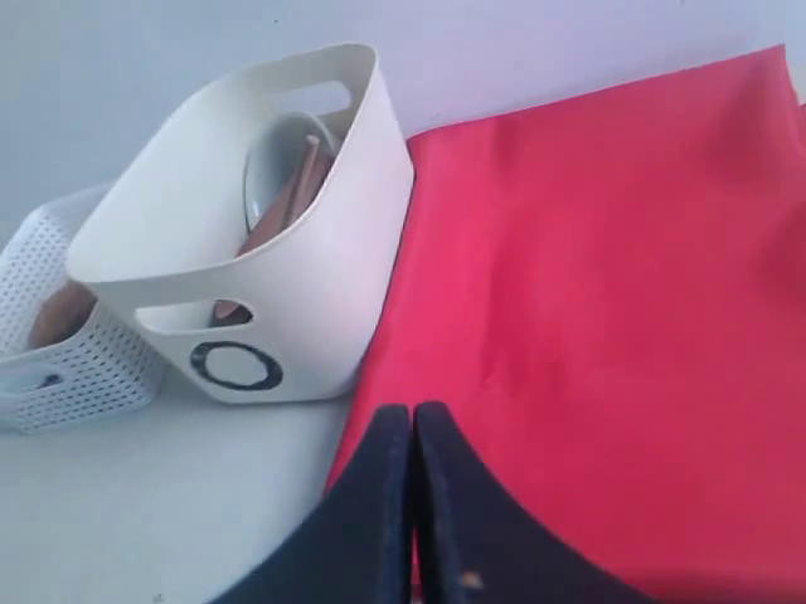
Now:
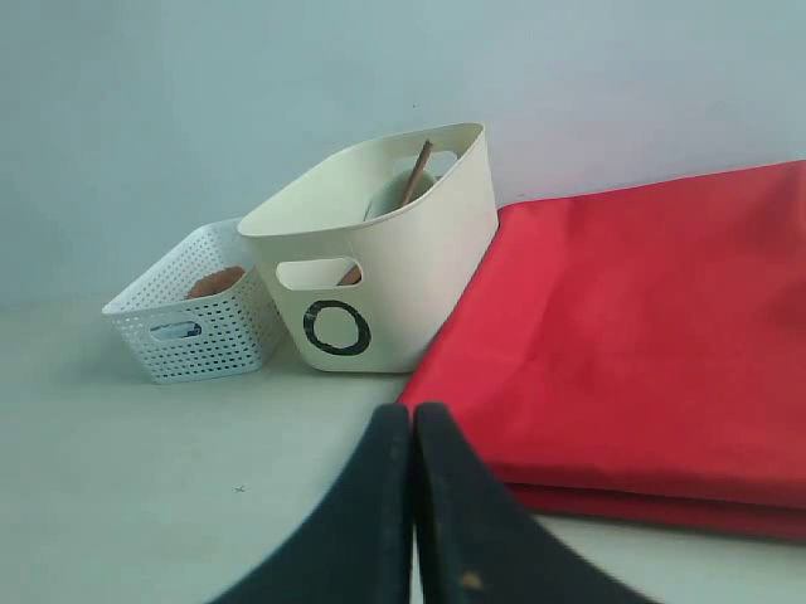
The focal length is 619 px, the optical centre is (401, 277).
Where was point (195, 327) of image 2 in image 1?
[54, 375]
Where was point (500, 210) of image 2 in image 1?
[412, 144]
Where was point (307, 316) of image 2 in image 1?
[194, 357]
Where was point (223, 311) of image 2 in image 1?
[83, 355]
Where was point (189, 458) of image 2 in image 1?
[84, 557]
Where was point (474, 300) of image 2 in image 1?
[402, 295]
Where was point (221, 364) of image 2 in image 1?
[101, 406]
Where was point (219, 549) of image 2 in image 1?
out of view
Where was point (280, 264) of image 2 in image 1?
[139, 310]
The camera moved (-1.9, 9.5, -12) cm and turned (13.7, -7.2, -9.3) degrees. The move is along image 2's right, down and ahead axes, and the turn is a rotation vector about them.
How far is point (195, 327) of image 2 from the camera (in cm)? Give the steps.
In image 1: (54, 375)
Lens distortion: small
Corrected for the turn = (54, 375) rotated by (-13.7, 7.2, 9.3) degrees = (111, 471)
Shift in y = 471 - 327 = 144 px
Pixels from centre = 471 - 277 = 194 px
Depth = (focal length * move down - pixels from centre * move ahead) / shift = (619 * 9.5 - 194 * (-12)) / 144 = (5880.5 - (-2328)) / 144 = 8208.5 / 144 = 57.0 cm
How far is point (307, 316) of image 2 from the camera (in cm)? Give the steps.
In image 1: (194, 357)
Lens distortion: small
Corrected for the turn = (194, 357) rotated by (-13.7, 7.2, 9.3) degrees = (246, 479)
Shift in y = 479 - 316 = 163 px
Pixels from centre = 479 - 277 = 202 px
Depth = (focal length * move down - pixels from centre * move ahead) / shift = (619 * 9.5 - 202 * (-12)) / 163 = (5880.5 - (-2424)) / 163 = 8304.5 / 163 = 50.9 cm
